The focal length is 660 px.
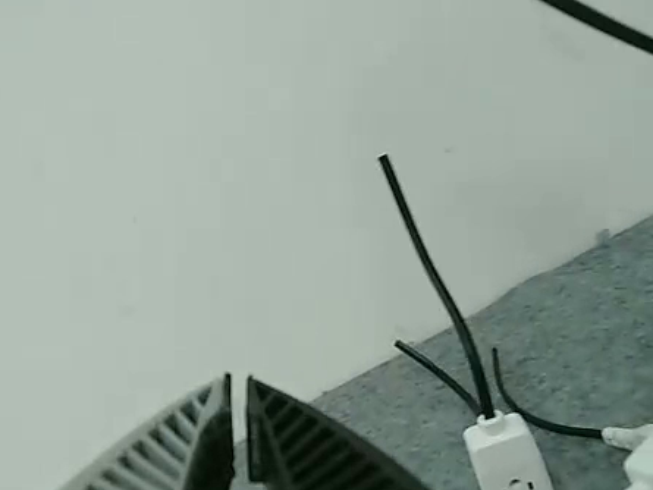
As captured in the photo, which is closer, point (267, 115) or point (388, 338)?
point (267, 115)

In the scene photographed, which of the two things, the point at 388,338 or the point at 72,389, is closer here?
the point at 72,389

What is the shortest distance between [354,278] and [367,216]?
1.89 inches

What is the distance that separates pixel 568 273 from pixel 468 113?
0.489ft

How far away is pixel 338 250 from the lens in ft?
1.641

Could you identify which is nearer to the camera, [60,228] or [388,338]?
[60,228]

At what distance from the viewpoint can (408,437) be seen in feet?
1.333

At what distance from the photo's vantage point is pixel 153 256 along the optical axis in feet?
1.500

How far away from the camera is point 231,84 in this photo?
460mm

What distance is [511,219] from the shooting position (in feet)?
1.782

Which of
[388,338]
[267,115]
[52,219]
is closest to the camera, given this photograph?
[52,219]

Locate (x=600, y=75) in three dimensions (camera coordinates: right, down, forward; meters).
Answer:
(0.220, -0.136, 0.551)

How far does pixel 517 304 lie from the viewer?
51.8 cm

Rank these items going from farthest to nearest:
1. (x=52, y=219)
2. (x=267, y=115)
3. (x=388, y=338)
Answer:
(x=388, y=338), (x=267, y=115), (x=52, y=219)

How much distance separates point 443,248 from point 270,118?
0.560 ft

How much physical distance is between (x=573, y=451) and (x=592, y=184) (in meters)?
0.286

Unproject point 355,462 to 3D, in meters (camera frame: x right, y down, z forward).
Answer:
(0.004, 0.033, 0.098)

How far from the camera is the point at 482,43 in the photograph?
515mm

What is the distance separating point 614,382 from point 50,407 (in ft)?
1.182

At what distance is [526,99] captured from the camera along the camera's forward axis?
1.749 feet

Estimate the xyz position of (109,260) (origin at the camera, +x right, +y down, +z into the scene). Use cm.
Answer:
(-14.9, 1.1, 44.8)

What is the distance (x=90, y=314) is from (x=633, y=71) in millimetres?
467

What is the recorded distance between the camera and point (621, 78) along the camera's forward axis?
21.92 inches
